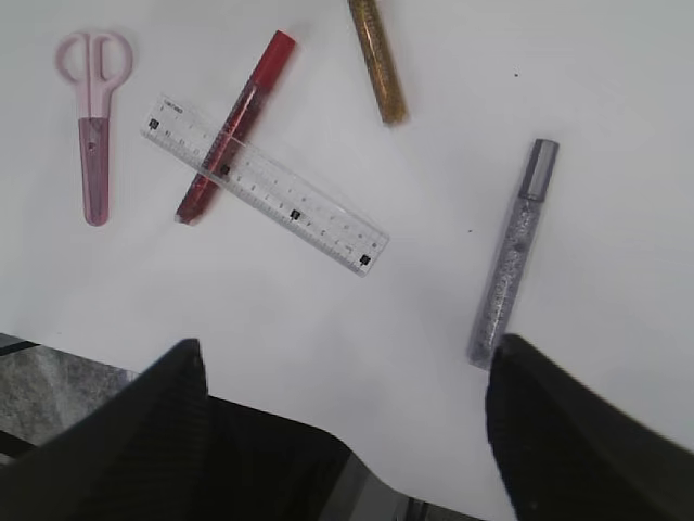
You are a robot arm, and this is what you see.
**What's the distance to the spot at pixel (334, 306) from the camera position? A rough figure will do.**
Approximately 32 centimeters.

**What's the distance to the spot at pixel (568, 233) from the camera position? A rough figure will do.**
Approximately 29 centimeters.

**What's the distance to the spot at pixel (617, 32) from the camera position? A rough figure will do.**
Approximately 28 centimeters.

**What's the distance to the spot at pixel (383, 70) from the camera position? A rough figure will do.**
Approximately 29 centimeters.

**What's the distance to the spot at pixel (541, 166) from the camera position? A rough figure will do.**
Approximately 28 centimeters.

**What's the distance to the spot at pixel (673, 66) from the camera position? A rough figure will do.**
Approximately 27 centimeters.

